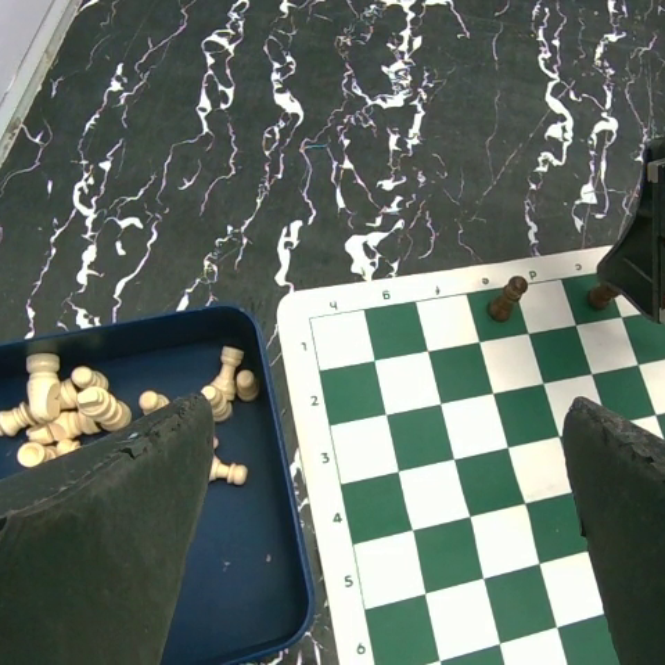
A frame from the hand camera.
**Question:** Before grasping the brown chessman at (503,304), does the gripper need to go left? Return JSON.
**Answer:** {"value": false}

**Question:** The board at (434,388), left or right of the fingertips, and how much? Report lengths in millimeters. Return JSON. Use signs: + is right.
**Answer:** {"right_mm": 27}

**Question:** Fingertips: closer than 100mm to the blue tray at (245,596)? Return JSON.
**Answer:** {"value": false}

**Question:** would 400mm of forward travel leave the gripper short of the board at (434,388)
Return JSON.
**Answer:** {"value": false}

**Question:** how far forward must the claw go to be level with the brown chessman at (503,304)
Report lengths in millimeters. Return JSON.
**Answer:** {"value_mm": 193}

